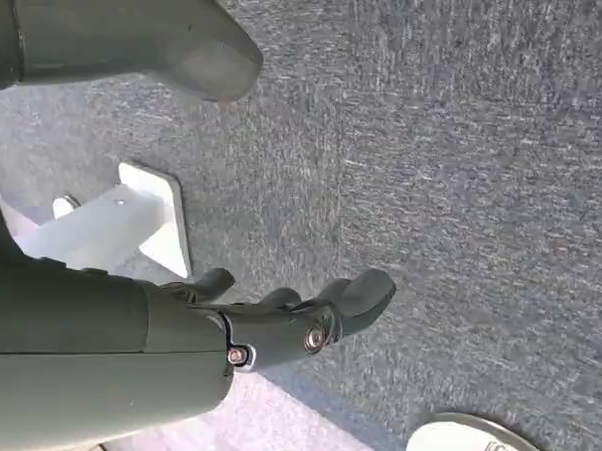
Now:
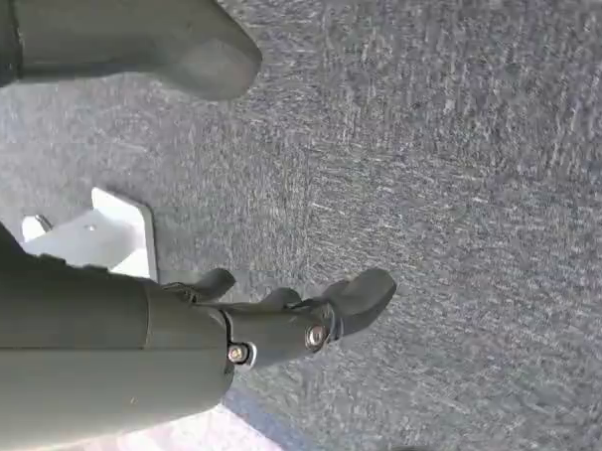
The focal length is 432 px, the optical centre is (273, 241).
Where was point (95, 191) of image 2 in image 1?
[122, 166]
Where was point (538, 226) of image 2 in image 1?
[597, 166]
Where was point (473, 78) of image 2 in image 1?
[522, 6]
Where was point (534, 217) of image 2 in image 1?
[592, 155]
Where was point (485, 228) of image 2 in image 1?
[535, 172]
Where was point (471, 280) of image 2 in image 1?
[519, 230]
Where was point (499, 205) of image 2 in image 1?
[551, 145]
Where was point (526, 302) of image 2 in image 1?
[582, 249]
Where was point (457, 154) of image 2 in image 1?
[503, 93]
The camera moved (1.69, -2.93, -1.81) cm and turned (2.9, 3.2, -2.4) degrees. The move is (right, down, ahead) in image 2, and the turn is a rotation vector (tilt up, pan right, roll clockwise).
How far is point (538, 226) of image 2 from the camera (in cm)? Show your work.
In image 1: (597, 166)
Lens distortion: small
Without the rotation = (597, 166) rotated by (-2.9, -3.2, 2.4) degrees = (561, 203)
Disparity in x = 561 - 538 = 23 px
Pixels from centre = 561 - 273 = 288 px
Depth = (focal length * move right - pixels from centre * move ahead) / disparity = (432 * 1.69 - 288 * (-1.81)) / 23 = (730.08 - (-521.28)) / 23 = 1251.36 / 23 = 54.4 cm
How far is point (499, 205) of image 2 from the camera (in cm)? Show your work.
In image 1: (551, 145)
Lens distortion: small
Without the rotation = (551, 145) rotated by (-2.9, -3.2, 2.4) degrees = (519, 181)
Disparity in y = 181 - 205 = -24 px
Pixels from centre = 181 - 241 = -60 px
Depth = (focal length * move down - pixels from centre * move ahead) / disparity = (432 * (-2.93) - (-60) * (-1.81)) / (-24) = (-1265.76 - 108.6) / (-24) = -1374.36 / (-24) = 57.3 cm
